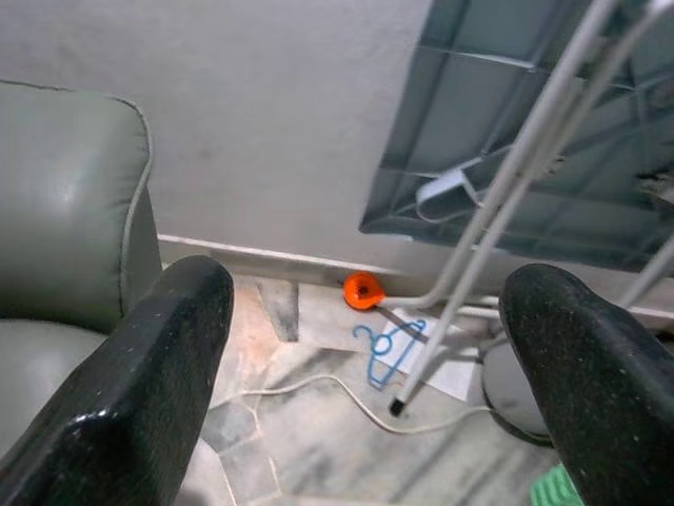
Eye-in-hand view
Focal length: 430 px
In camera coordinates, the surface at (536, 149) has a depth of 648 millimeters.
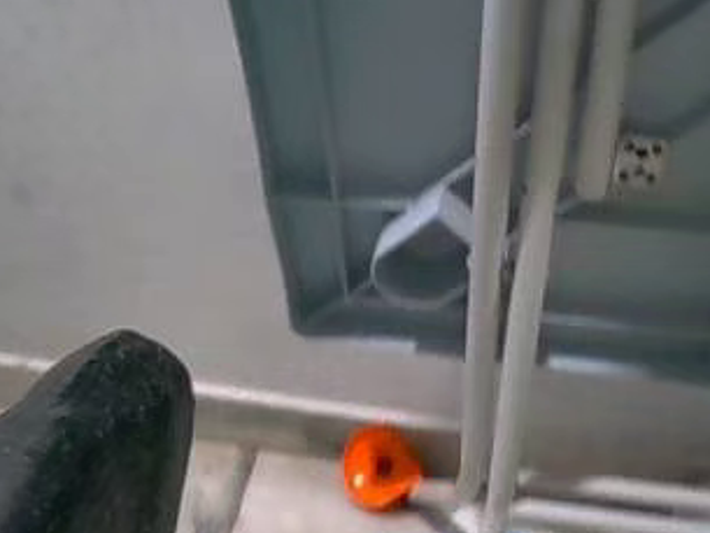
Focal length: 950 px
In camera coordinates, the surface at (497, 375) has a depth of 784 millimeters.
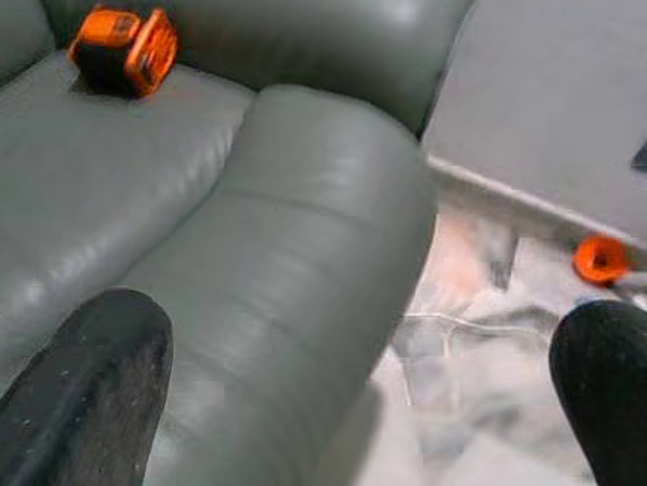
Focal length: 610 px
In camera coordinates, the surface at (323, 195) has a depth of 633 millimeters.
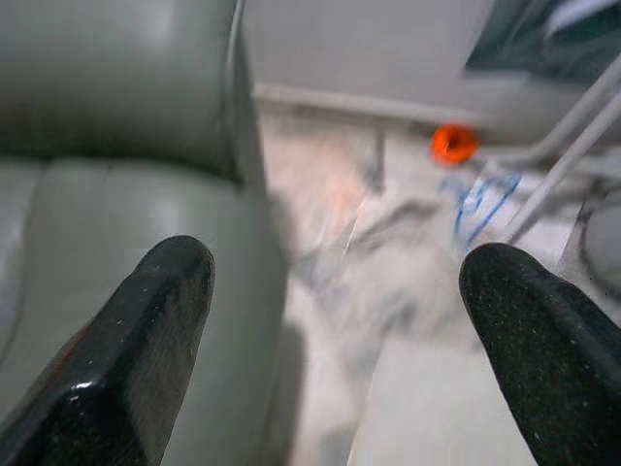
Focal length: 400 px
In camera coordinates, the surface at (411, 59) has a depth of 825 millimeters.
